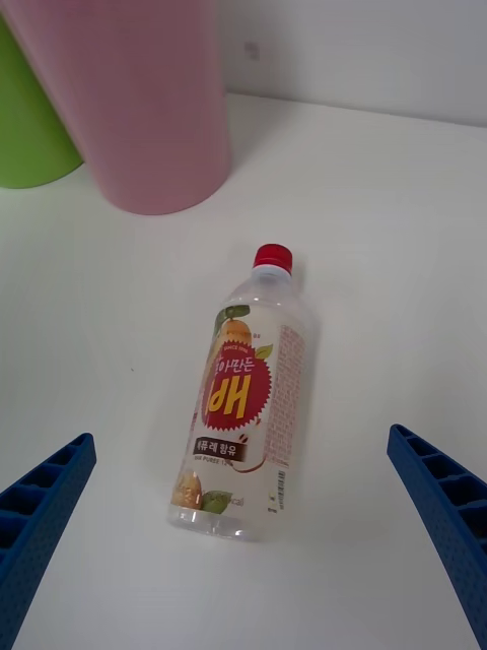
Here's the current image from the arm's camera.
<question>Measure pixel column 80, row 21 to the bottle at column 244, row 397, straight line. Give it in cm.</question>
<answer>25.1</answer>
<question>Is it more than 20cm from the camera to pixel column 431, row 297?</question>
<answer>yes</answer>
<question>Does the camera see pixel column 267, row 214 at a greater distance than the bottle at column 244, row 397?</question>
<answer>yes</answer>
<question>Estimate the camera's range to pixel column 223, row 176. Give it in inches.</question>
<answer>16.0</answer>
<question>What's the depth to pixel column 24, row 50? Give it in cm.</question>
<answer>28.1</answer>
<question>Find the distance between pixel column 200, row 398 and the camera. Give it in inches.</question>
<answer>10.1</answer>
